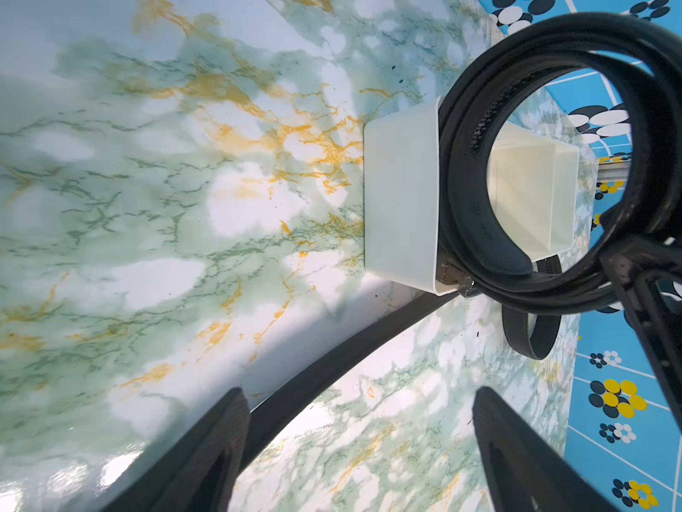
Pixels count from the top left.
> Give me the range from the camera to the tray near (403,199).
19.4 centimetres
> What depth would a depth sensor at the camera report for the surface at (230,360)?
18.1 centimetres
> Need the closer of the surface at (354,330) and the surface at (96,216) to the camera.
the surface at (96,216)
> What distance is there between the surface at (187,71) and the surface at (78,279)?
10.8 centimetres
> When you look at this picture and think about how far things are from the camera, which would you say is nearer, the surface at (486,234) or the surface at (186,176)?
the surface at (186,176)
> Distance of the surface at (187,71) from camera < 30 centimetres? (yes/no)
yes
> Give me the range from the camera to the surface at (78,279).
13.6 centimetres
